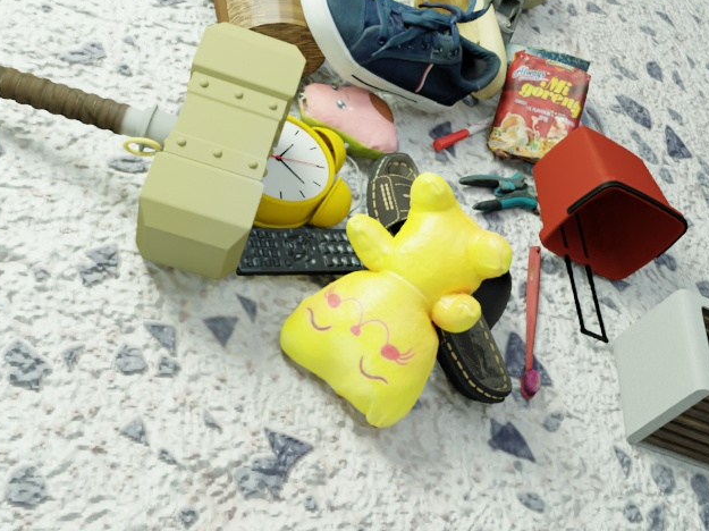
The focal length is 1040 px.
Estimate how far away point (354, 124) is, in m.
1.02
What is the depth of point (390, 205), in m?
0.94
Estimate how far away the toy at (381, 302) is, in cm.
87.6
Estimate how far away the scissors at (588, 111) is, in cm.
137.9
